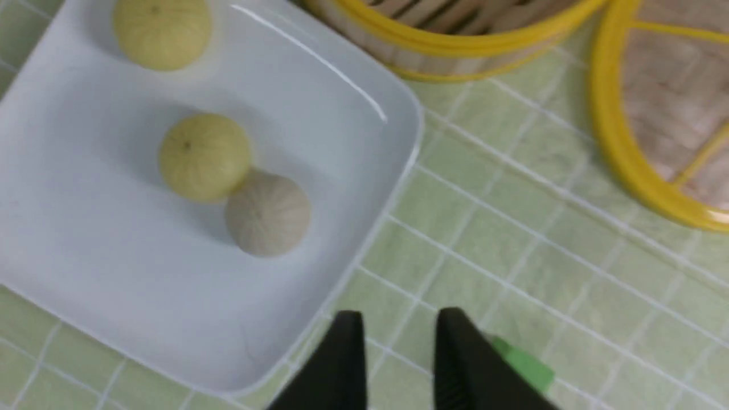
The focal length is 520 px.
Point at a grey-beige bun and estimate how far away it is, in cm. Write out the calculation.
Position in the image: (267, 214)
Edge pixels: (227, 202), (308, 229)
Span in the image = √((308 − 227)² + (229 − 202)²) = 85 px
Real span ≈ 5.3 cm
Depth = focal length × real span / span in the image = 520 × 5.3 / 85 = 32.4 cm
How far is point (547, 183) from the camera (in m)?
0.354
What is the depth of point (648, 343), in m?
0.352
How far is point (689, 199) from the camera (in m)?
0.339
